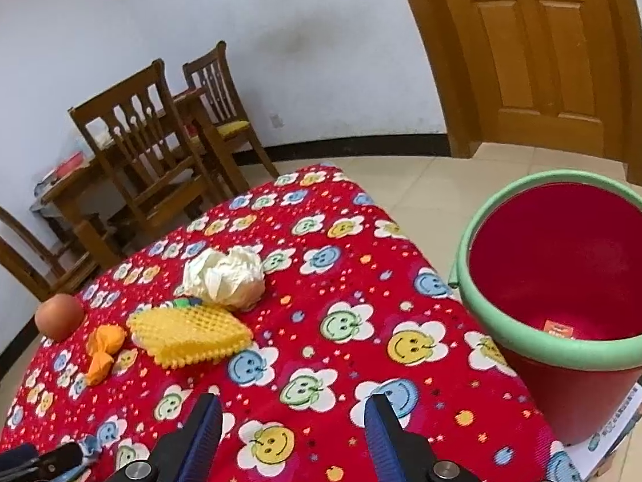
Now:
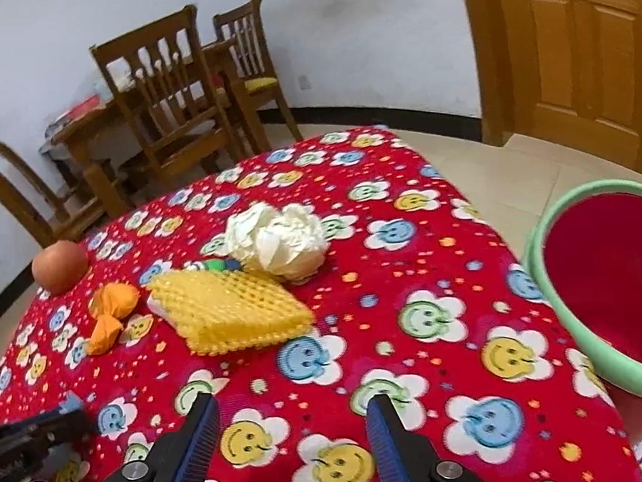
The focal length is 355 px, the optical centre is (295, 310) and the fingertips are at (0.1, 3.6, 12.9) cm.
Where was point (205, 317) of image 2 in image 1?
[166, 339]
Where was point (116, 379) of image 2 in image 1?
[110, 401]
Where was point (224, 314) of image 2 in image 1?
[182, 337]
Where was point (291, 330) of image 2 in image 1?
[235, 345]
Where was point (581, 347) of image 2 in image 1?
[491, 330]
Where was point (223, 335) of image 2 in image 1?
[181, 352]
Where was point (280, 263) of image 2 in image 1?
[226, 295]
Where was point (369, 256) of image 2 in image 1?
[302, 281]
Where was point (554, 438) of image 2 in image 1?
[448, 407]
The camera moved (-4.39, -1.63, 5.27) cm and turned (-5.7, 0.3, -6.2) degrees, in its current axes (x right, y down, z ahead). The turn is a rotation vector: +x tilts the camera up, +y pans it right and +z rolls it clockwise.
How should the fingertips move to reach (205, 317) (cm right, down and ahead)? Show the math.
Match in image 1: (166, 339)
Lens distortion: too large to triangulate
Depth by eye: about 18.0 cm
Right of the camera = (x - centre x) * depth / focal length = (205 - 295) * 18.0 / 355 = -4.6 cm
Down from the camera = (y - centre y) * depth / focal length = (317 - 310) * 18.0 / 355 = 0.4 cm
From the fingertips = (right, down, depth) - fingertips = (-4.6, 0.4, 18.0) - (0.1, 3.6, 12.9) = (-4.7, -3.2, 5.1) cm
Between the fingers? no
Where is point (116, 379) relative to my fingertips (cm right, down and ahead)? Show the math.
Match in image 1: (110, 401)
Lens distortion: too large to triangulate
Depth by eye: about 24.6 cm
Right of the camera: about -13.9 cm
Down from the camera: about 5.3 cm
From the fingertips = (right, down, depth) - fingertips = (-13.9, 5.3, 24.6) - (0.1, 3.6, 12.9) = (-14.0, 1.7, 11.7) cm
Between the fingers? no
